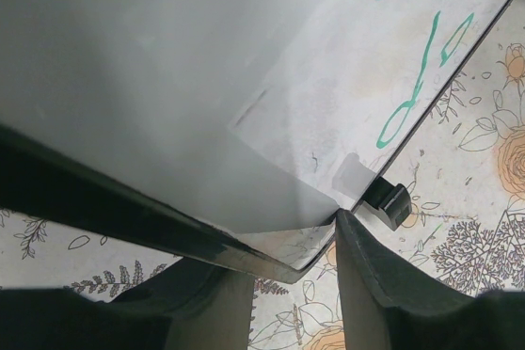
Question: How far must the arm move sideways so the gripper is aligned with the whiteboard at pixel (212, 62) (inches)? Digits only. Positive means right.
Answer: -0.3

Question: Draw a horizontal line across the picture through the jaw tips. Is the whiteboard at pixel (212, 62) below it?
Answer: no

